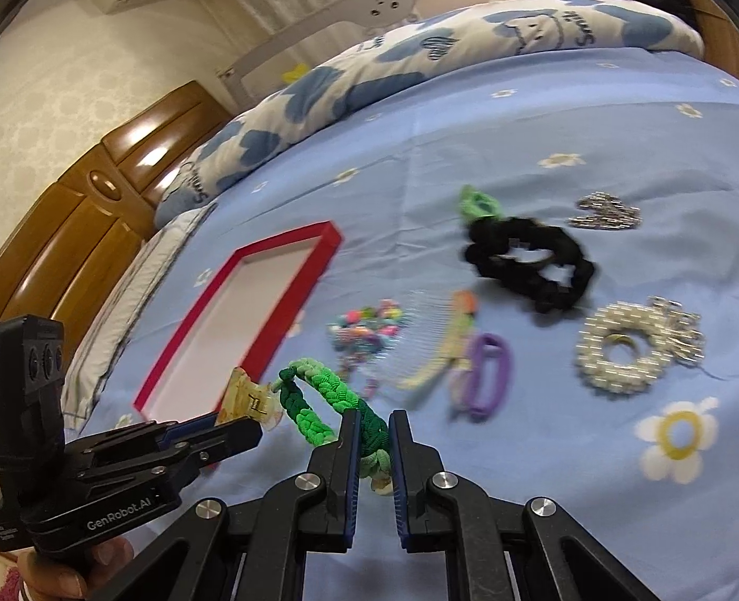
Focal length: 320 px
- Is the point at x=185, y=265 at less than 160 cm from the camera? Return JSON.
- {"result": true}
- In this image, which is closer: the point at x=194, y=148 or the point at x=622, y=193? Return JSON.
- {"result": "point at x=622, y=193"}
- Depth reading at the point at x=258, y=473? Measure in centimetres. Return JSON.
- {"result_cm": 20.3}
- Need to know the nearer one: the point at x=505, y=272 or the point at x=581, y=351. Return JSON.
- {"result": "point at x=581, y=351"}
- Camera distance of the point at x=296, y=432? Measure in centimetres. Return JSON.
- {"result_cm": 21.7}
